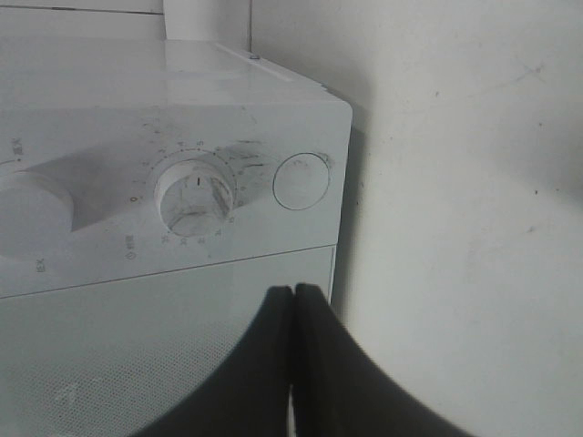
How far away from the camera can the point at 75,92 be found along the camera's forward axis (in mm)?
225

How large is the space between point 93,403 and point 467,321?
0.217 metres

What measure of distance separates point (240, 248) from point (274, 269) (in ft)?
0.093

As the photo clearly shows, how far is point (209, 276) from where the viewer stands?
26.6 cm

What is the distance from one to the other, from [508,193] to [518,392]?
8.3cm

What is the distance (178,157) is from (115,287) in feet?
0.259

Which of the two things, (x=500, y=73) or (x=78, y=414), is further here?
(x=78, y=414)

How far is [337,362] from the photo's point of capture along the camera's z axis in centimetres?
8.0

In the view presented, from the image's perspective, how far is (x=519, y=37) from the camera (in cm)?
17.4

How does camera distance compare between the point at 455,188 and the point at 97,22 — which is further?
the point at 97,22

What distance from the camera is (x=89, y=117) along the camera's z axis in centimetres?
20.7

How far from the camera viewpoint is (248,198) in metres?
0.254

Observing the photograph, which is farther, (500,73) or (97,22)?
(97,22)

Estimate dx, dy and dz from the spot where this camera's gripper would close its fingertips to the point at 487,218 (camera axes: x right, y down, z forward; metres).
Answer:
(0.084, -0.024, 0.077)

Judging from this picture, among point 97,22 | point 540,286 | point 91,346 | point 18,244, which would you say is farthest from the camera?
point 97,22

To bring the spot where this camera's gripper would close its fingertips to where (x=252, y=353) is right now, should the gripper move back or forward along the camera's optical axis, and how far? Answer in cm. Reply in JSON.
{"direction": "back", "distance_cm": 3.7}

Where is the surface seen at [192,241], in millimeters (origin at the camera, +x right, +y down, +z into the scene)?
(-55, 22, 252)

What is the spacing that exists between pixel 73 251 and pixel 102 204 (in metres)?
0.029

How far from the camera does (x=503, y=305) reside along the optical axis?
194 millimetres

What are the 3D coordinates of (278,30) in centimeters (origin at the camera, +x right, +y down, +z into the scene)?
(-1.1, -14.9, 39.9)

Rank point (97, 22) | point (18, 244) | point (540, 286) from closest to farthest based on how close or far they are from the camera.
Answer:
1. point (540, 286)
2. point (18, 244)
3. point (97, 22)

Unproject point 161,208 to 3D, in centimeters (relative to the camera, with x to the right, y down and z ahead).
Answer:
(-6.2, 0.3, 22.0)

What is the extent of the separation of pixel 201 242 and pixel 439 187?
130 mm

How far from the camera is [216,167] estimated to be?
23.9cm

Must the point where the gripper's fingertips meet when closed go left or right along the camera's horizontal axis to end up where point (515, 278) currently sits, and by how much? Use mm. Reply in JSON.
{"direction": "right", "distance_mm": 91}

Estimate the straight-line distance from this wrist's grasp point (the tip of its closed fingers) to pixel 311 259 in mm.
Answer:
171

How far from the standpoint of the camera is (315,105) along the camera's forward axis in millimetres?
249
